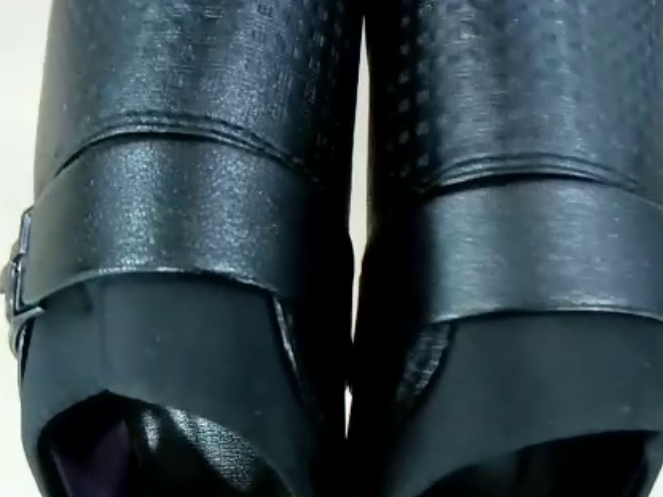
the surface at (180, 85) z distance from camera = 11.1 cm.
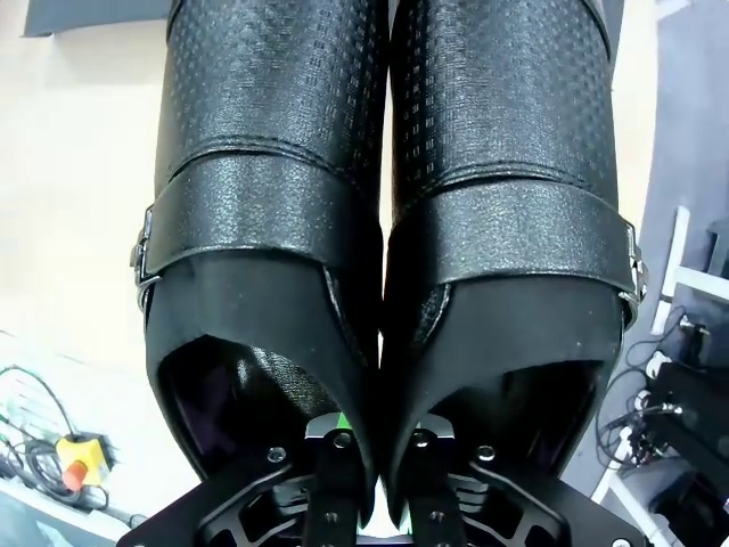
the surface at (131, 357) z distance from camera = 40.1 cm.
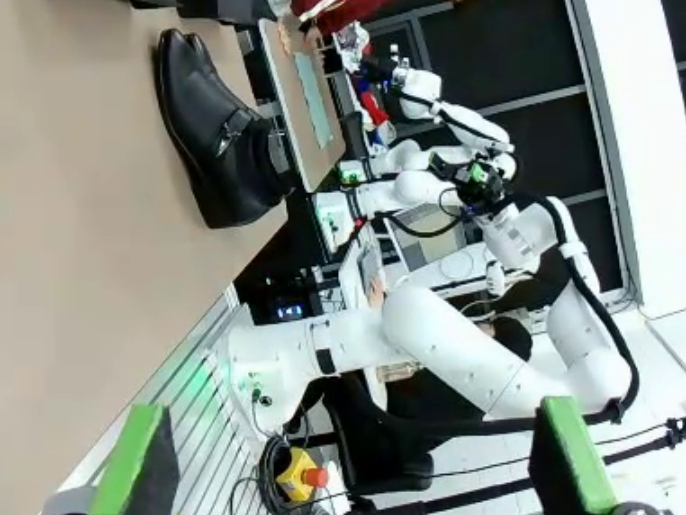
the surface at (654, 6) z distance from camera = 380.5 cm.
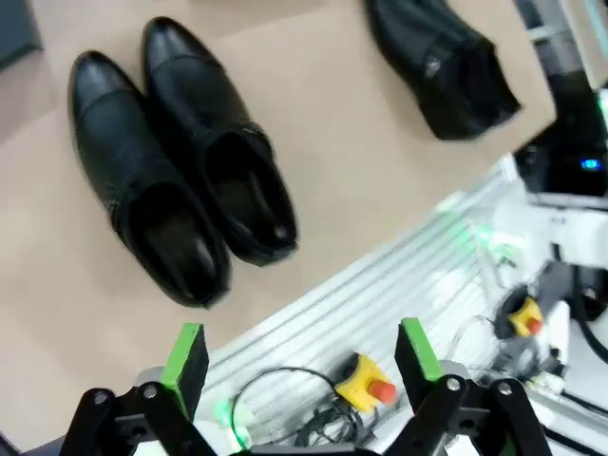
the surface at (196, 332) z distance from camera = 14.0 cm.
